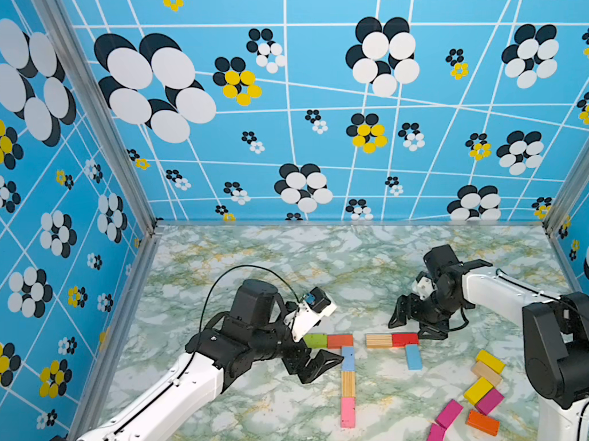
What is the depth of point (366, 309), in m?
1.043
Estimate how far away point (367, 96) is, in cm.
97.6
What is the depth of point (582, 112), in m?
0.993
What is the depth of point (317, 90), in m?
0.967
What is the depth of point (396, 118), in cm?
102.4
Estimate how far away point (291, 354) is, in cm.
71.5
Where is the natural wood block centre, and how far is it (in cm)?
(374, 341), 98.1 cm
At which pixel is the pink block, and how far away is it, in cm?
(347, 405), 88.5 cm
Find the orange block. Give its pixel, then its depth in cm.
(491, 426), 86.3 cm
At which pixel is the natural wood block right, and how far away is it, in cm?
(489, 374), 91.9 cm
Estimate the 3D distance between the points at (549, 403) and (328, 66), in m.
0.774
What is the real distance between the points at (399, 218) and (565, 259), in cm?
48.2
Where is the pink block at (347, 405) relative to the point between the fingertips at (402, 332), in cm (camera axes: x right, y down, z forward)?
-13.4, 13.9, -9.8
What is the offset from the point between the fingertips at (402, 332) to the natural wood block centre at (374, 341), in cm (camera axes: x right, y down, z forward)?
-6.6, 2.1, -0.2
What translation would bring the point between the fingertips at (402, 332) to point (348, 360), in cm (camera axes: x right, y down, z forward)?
-12.9, 5.8, -3.5
